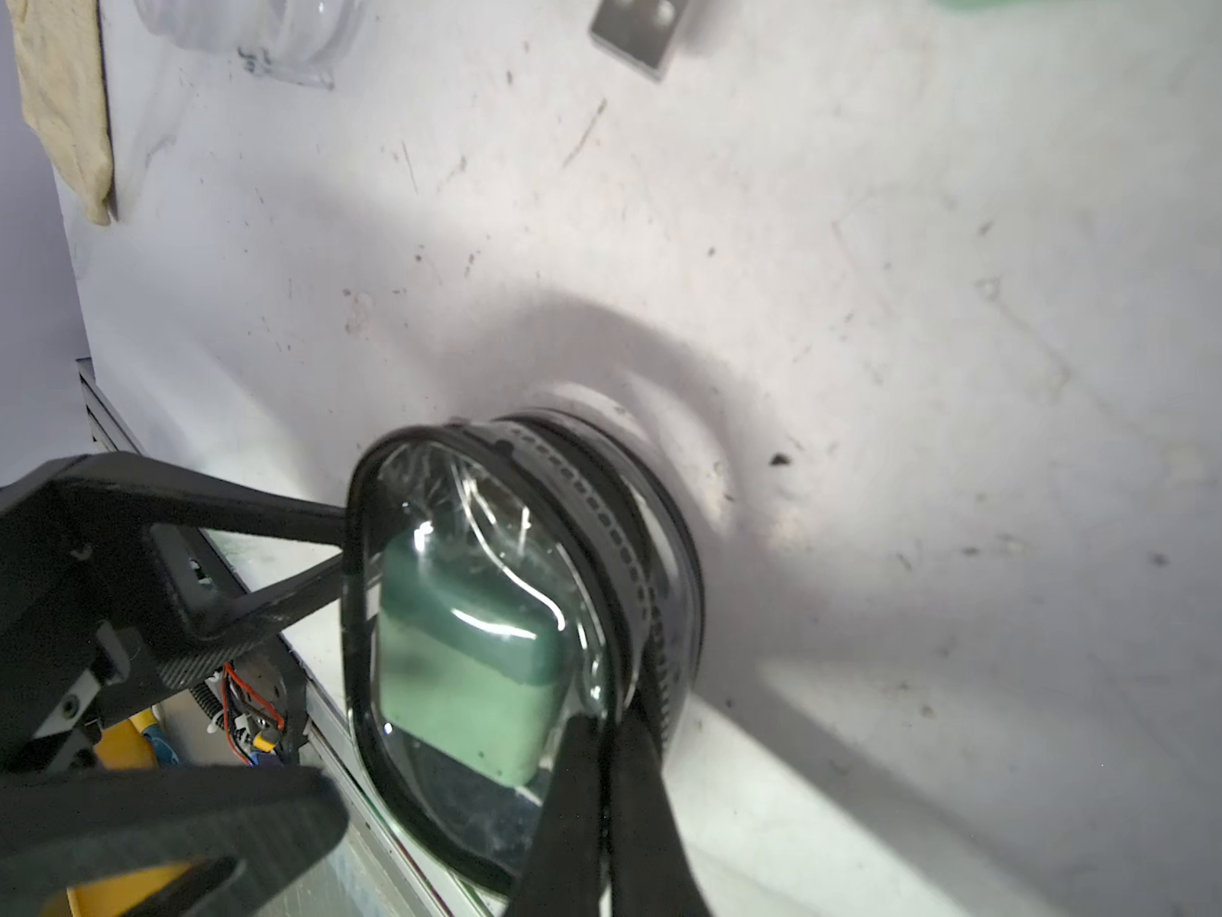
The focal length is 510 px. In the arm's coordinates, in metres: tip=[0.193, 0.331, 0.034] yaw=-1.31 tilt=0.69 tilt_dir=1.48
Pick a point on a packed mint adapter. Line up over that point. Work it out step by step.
Packed mint adapter: pixel (470, 659)
Where the gripper would land: (663, 677)
Offset right in the image ≈ -0.025 m
Offset up in the image ≈ 0.012 m
Image right, in the arm's axes = (cos(yaw), sin(yaw)) = (cos(-1.31), sin(-1.31)) = (0.258, -0.966)
Image up, in the arm's axes = (-sin(yaw), cos(yaw)) = (0.966, 0.258)
Move = offset right · image right + offset up · image up = -0.025 · (0.258, -0.966) + 0.012 · (0.966, 0.258) = (0.005, 0.027) m
Target = tip + move = (0.193, 0.331) + (0.005, 0.027) = (0.198, 0.358) m
Length of the move = √(0.005² + 0.027²) = 0.027 m
Lined up already (within 0.02 m)? 0.027 ≥ 0.02, so no
